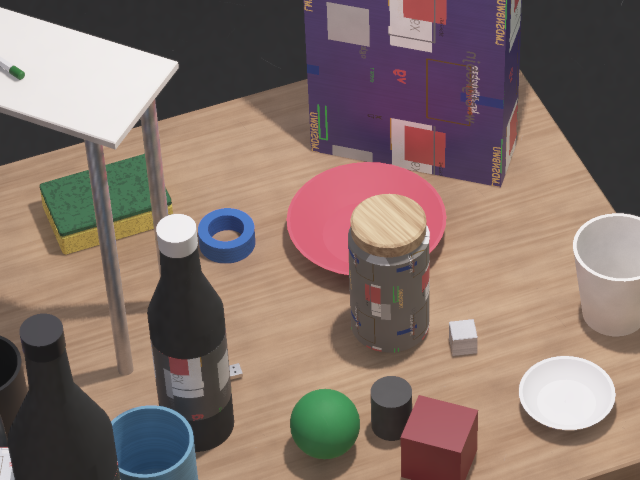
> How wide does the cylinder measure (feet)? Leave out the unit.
0.1
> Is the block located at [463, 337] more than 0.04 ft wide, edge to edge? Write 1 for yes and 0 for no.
1
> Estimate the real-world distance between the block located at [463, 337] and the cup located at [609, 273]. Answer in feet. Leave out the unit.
0.5
